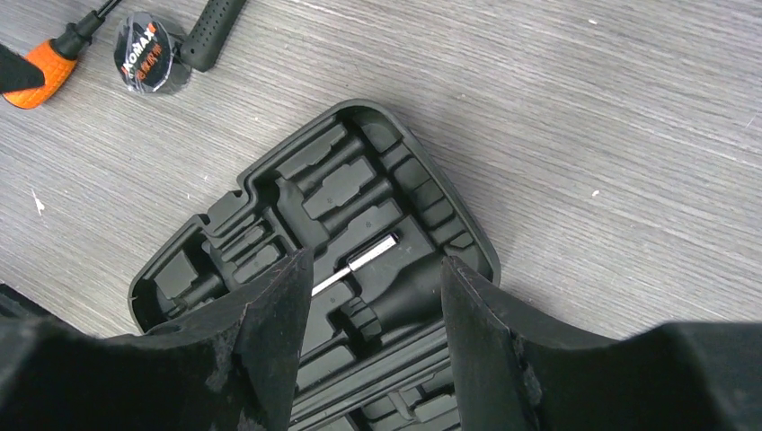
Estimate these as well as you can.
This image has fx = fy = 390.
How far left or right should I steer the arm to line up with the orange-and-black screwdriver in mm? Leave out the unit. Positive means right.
-246

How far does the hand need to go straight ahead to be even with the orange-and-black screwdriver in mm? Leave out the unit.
195

